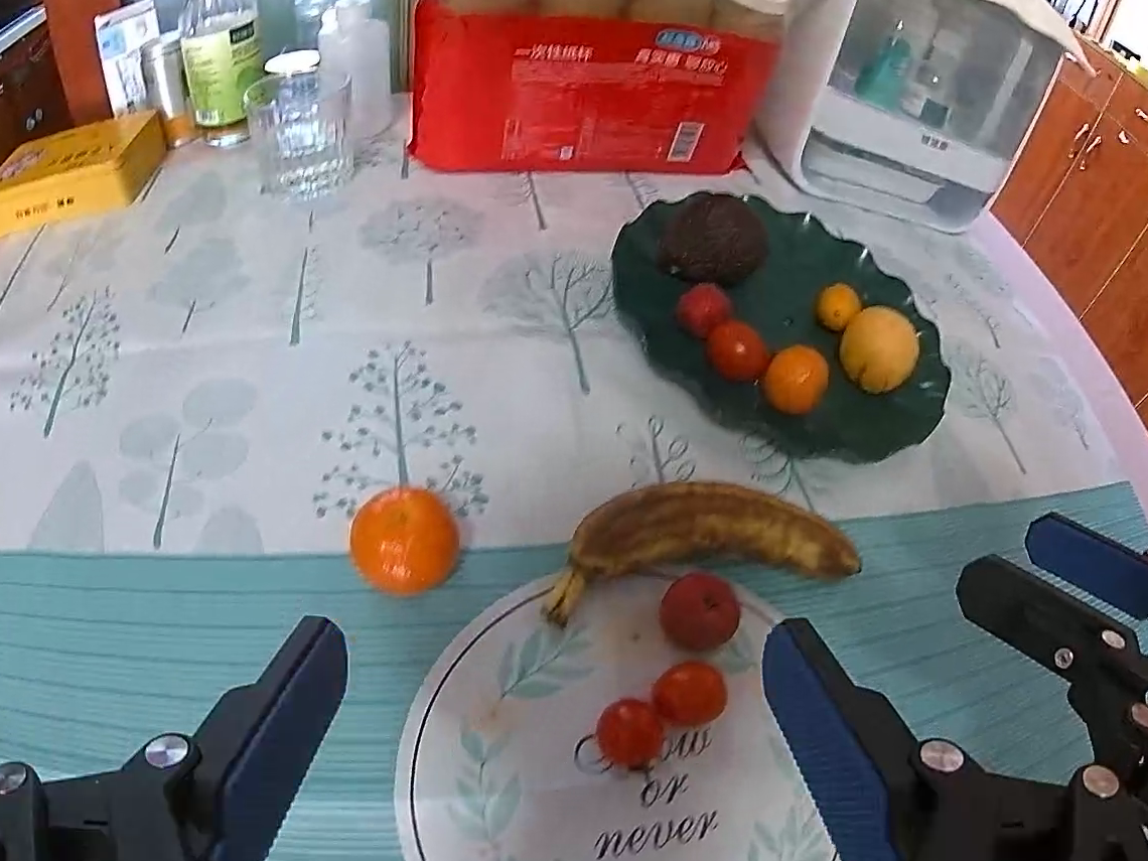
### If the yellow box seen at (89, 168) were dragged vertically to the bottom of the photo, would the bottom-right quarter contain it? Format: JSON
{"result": "no"}

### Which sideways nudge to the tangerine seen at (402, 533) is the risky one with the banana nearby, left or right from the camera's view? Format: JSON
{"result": "right"}

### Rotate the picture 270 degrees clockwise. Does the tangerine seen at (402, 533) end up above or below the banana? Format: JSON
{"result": "below"}

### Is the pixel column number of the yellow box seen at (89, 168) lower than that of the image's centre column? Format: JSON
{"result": "yes"}

